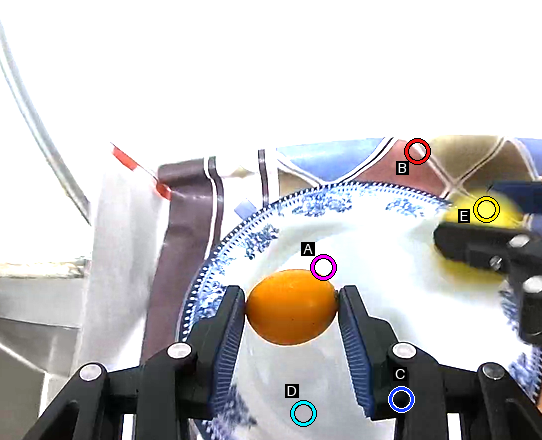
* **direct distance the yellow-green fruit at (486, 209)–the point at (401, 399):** 0.110 m
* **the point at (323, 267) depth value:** 0.192 m
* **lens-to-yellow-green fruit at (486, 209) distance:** 0.123 m
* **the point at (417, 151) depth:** 0.210 m
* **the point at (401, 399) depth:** 0.060 m
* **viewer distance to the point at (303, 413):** 0.131 m
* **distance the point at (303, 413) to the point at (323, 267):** 0.092 m
